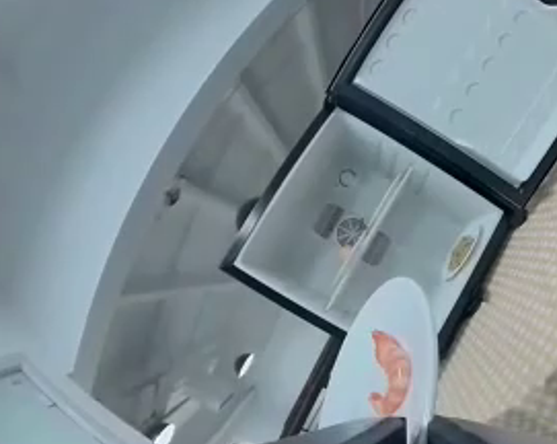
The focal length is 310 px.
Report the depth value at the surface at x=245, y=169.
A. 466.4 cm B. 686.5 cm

A

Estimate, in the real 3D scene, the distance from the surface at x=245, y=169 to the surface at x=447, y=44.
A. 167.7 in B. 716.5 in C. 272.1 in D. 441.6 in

A

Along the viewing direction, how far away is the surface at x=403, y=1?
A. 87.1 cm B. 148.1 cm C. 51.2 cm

C

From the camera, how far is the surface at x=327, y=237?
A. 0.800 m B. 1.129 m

A

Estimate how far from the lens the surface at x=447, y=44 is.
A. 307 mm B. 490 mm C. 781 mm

B

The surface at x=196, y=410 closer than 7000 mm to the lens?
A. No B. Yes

B

